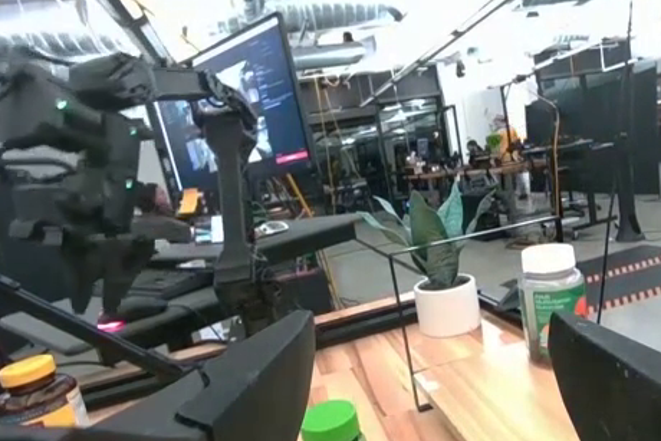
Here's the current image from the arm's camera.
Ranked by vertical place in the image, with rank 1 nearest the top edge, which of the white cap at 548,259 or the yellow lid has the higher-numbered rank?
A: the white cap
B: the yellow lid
B

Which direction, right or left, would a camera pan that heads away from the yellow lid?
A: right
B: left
A

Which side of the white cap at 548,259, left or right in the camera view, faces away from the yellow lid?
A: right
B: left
A

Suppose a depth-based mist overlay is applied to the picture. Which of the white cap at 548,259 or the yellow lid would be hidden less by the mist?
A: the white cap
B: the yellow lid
B

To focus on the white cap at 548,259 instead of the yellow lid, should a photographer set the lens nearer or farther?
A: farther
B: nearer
A

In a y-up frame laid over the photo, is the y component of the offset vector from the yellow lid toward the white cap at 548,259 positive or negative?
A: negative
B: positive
B

